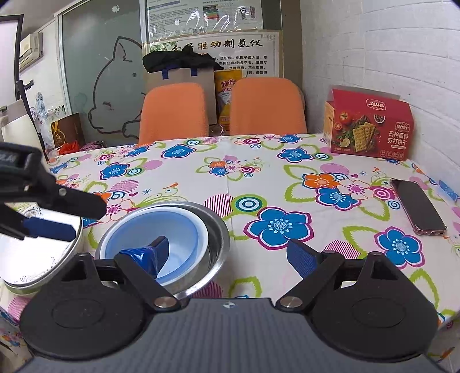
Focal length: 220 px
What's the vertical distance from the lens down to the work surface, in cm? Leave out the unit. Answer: 19.5
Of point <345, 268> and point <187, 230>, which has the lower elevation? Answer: point <187, 230>
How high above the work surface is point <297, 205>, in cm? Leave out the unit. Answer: 0.0
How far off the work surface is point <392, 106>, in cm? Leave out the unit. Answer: 13.6
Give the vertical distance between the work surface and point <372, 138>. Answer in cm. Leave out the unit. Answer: 5.0
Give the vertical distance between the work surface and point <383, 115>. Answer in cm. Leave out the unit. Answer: 11.2
